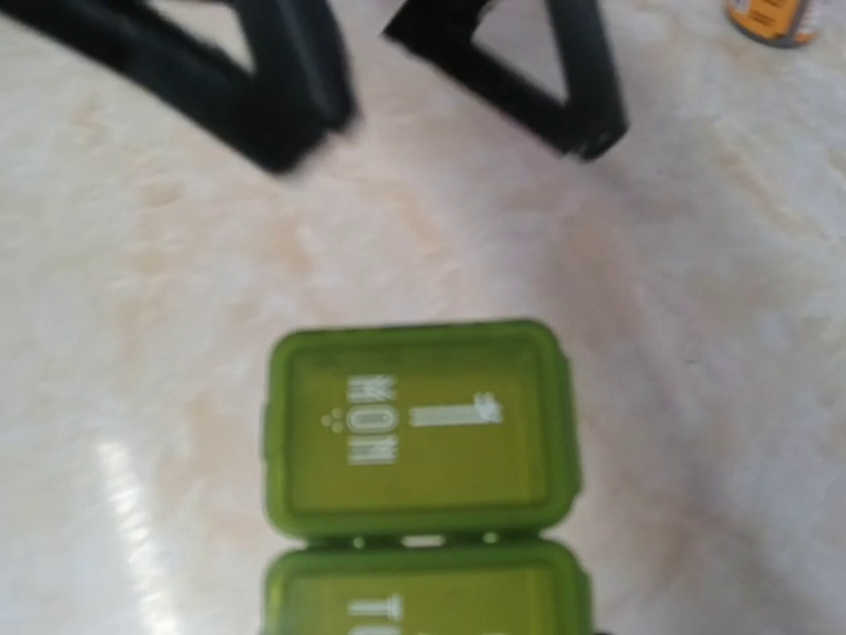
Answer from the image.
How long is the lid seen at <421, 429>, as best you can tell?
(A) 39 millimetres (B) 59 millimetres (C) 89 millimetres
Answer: (A) 39 millimetres
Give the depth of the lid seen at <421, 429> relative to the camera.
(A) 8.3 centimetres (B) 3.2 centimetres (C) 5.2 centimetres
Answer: (A) 8.3 centimetres
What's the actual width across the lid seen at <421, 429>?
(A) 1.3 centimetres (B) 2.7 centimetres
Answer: (B) 2.7 centimetres
